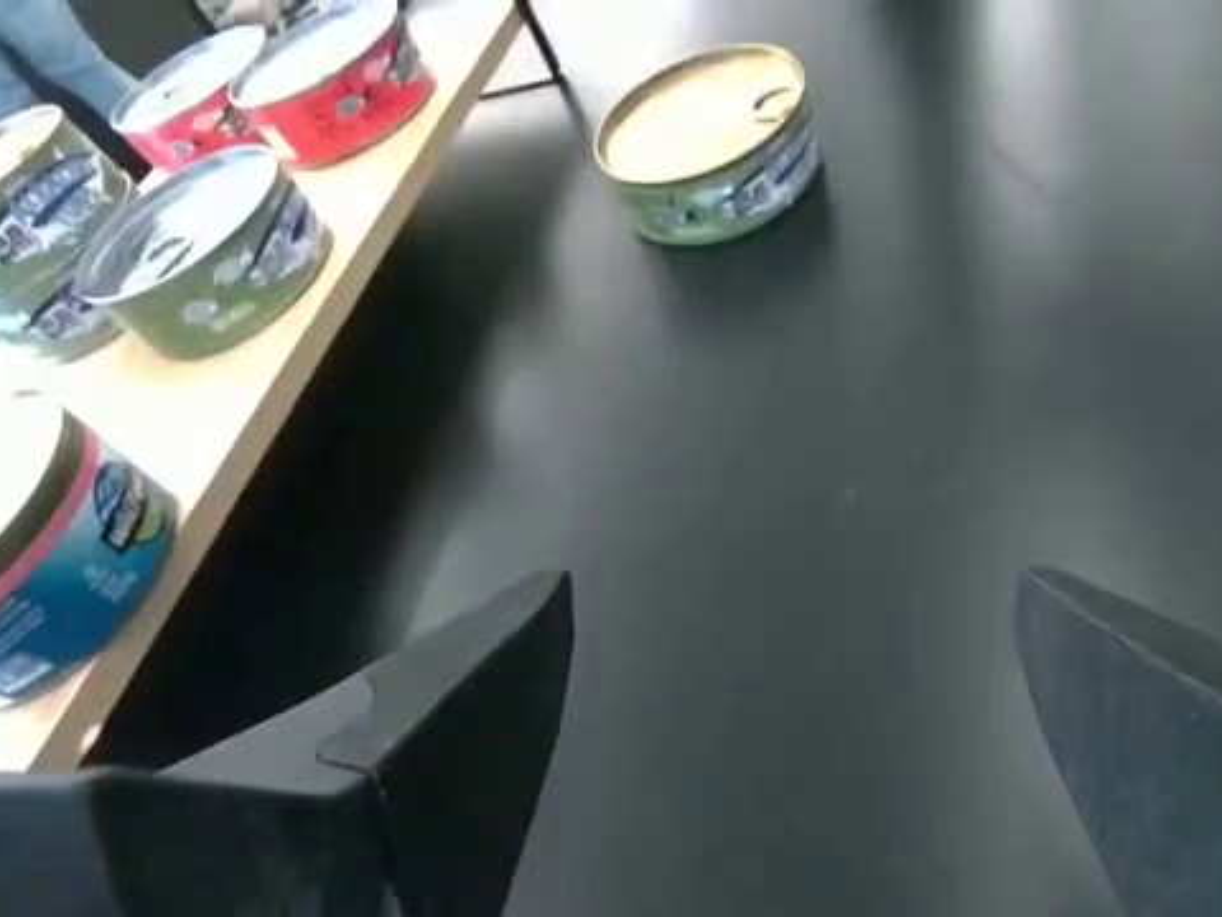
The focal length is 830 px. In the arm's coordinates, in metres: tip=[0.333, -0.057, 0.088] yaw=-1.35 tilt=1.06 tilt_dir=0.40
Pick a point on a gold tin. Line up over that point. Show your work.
Gold tin: pixel (706, 141)
Spot straight below the gripper: (911, 816)
Gap right in the picture: about -0.036 m
Gap up in the picture: about 0.233 m
Picture right, in the arm's axes = (cos(yaw), sin(yaw)) = (cos(-1.35), sin(-1.35)) = (0.219, -0.976)
Picture up, in the arm's axes = (-sin(yaw), cos(yaw)) = (0.976, 0.219)
Move = gap right * picture right + gap up * picture up = -0.036 * (0.219, -0.976) + 0.233 * (0.976, 0.219) = (0.220, 0.086) m
New position = tip + move = (0.333, -0.057) + (0.220, 0.086) = (0.553, 0.029) m
Length of the move = sqrt(0.220^2 + 0.086^2) = 0.236 m
Lined up to begin with (within 0.02 m)? 0.236 >= 0.02, so no
